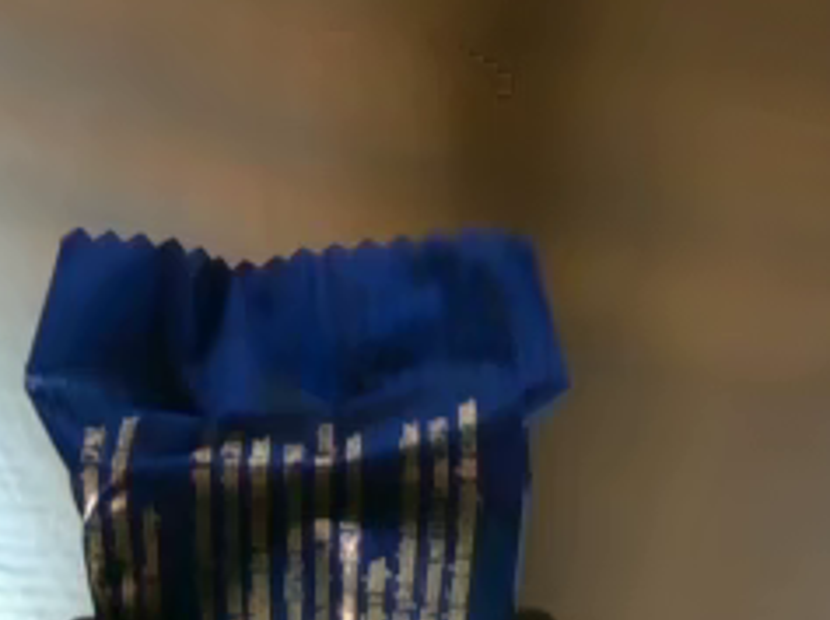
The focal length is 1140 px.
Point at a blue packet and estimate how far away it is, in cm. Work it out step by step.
Location: (288, 401)
Edges: (89, 576), (516, 576)
Size in pixels = 516 - 89 = 427 px
Real size ≈ 3.1 cm
Distance from the camera = focal length × real size / size in pixels = 1140 × 3.1 / 427 = 8.3 cm
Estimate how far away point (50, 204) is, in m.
0.165
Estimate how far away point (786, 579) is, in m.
0.193
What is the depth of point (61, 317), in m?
0.084
